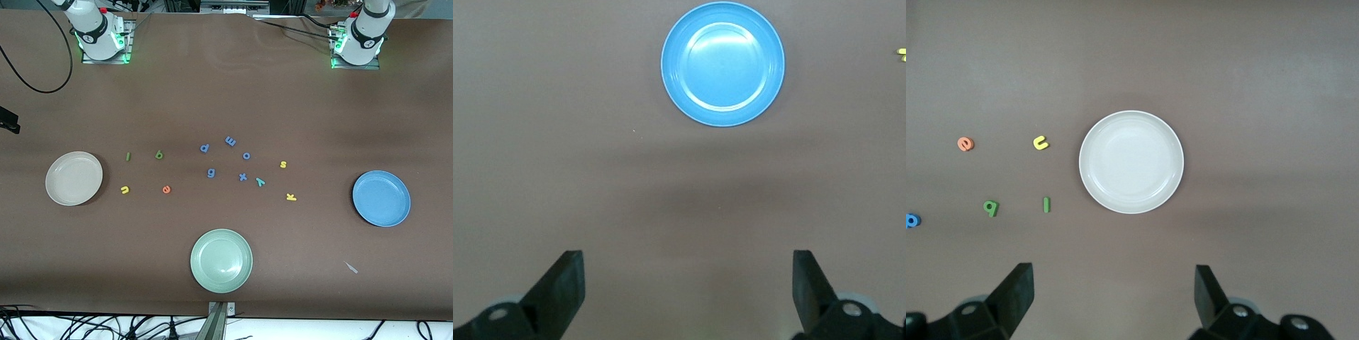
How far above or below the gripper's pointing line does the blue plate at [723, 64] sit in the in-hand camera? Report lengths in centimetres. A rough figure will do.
12 up
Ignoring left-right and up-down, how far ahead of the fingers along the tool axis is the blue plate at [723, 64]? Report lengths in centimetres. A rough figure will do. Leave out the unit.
43
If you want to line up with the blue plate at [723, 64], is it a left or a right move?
right
